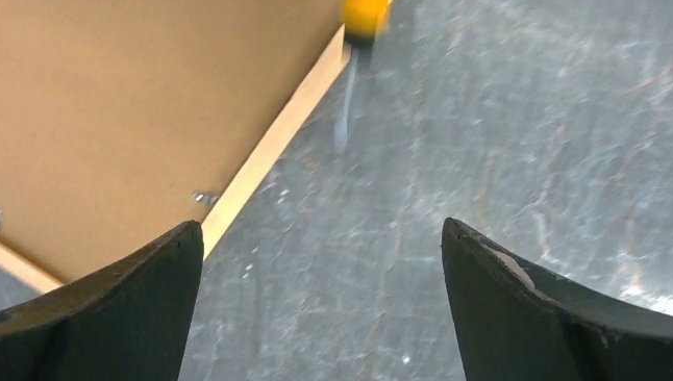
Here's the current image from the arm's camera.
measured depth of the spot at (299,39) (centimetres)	26.5
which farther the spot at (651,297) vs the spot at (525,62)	spot at (651,297)
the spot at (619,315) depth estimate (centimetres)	7.4
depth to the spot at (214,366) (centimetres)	34.0
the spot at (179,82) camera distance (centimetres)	27.9
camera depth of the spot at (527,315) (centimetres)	8.7
